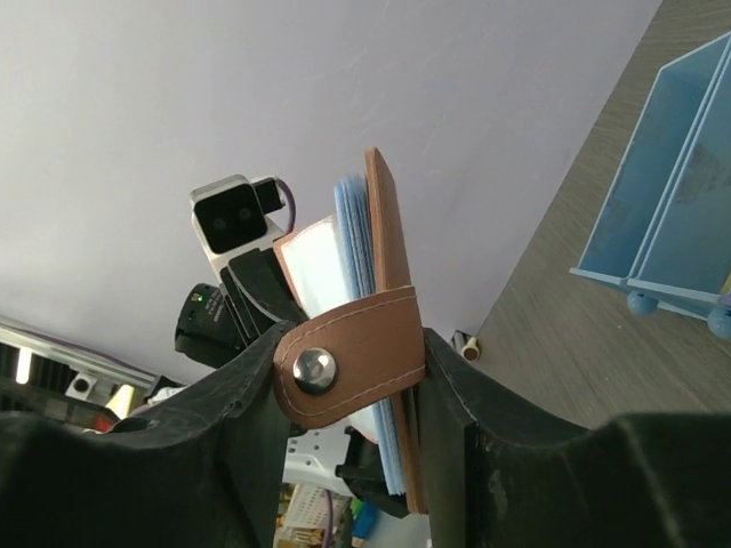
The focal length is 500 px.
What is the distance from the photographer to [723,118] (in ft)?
0.960

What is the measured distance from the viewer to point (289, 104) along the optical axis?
69.0cm

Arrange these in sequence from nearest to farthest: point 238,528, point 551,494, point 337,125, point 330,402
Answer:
1. point 551,494
2. point 238,528
3. point 330,402
4. point 337,125

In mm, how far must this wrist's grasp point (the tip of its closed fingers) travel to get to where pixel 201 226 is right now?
203

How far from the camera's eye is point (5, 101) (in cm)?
71.0

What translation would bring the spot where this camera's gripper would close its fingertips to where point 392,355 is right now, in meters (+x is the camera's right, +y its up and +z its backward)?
(0.010, -0.001, 0.038)

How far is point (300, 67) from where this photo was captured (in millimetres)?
670

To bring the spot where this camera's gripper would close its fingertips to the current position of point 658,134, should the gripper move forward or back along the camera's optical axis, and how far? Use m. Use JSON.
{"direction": "forward", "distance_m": 0.216}

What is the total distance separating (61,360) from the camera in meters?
0.870

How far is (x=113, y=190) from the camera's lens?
756 millimetres

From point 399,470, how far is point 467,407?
6.4cm

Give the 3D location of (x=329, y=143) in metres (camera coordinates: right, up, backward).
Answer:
(-0.052, 0.187, -0.708)

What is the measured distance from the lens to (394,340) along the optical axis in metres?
0.112

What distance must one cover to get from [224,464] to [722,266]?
13.26 inches

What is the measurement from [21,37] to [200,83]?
251 millimetres

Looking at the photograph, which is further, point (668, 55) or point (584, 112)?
point (584, 112)

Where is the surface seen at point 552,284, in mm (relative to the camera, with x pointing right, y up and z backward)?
(212, -12, -562)

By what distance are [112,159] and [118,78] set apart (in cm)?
11.8

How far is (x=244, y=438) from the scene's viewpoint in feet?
0.258

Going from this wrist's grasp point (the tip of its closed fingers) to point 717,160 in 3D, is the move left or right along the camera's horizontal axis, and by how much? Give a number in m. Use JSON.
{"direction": "right", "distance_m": 0.216}

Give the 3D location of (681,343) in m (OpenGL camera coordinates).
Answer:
(0.222, -0.049, -0.346)

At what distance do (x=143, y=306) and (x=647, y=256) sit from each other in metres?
0.769

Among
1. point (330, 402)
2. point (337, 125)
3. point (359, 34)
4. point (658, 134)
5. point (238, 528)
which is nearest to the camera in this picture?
point (238, 528)

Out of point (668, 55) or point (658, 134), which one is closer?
point (658, 134)

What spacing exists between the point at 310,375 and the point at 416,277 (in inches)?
27.00

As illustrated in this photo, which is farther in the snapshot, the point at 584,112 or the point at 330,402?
the point at 584,112

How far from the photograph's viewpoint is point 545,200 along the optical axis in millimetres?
720
